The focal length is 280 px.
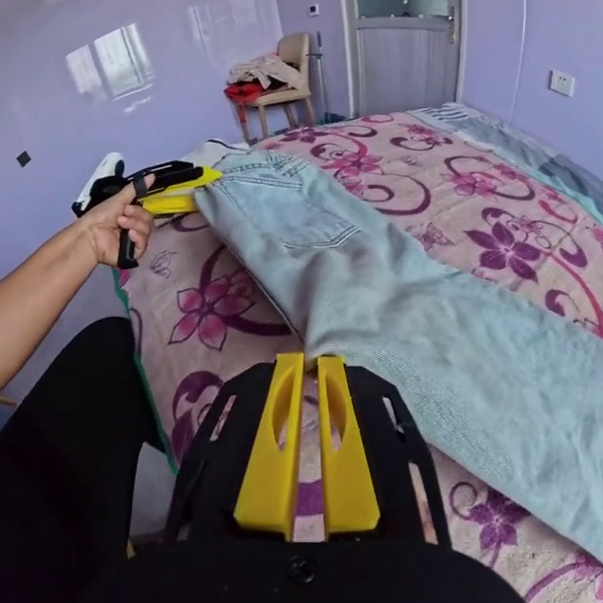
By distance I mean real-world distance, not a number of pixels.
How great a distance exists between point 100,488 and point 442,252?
0.56 m

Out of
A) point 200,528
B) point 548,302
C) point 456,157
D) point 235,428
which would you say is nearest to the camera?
point 200,528

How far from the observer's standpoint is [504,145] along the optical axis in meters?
0.72

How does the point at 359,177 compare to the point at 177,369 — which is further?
the point at 359,177

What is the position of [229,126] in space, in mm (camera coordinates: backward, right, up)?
(-1932, -540, 1370)

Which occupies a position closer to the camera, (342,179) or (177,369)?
(177,369)

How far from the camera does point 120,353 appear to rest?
0.35m

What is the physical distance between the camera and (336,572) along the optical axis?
3.5cm

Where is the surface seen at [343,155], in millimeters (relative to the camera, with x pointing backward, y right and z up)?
(-621, 97, 347)

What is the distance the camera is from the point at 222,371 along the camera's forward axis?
0.960 feet

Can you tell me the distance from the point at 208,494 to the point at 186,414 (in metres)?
0.26

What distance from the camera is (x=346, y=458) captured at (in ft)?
0.22

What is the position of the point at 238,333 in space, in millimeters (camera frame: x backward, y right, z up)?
(-319, -74, -37)

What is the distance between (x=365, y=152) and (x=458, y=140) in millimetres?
354

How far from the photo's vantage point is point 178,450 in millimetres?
258

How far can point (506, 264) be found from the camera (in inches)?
14.28

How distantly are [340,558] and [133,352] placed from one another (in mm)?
410

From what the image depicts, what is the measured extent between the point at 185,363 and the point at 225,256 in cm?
17.2

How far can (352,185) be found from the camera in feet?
1.72

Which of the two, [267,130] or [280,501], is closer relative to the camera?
[280,501]

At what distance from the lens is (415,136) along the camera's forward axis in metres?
0.71

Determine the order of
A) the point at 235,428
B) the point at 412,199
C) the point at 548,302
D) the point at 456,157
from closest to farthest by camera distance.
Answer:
the point at 235,428
the point at 548,302
the point at 412,199
the point at 456,157

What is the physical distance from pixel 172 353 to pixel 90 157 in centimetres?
219.7
